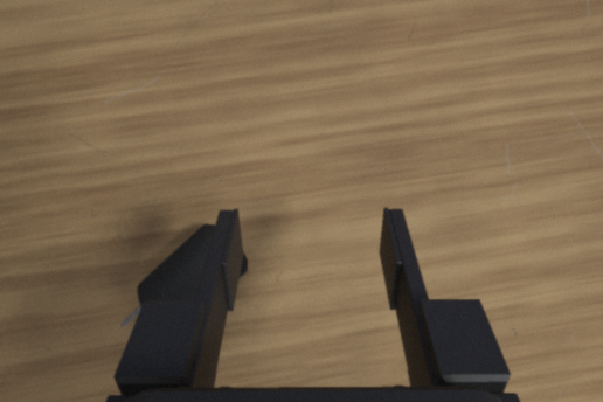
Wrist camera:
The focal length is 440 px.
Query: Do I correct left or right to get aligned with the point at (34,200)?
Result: Hmm, left.
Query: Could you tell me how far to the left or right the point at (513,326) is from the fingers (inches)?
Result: My estimate is 4 in right.
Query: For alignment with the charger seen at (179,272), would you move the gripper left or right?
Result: Going by the photo, left.
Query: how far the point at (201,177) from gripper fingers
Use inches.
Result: Distance is 3 in.
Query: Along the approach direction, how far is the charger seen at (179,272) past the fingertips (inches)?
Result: Still 1 in.
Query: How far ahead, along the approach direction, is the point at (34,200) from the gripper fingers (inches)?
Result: 2 in more.
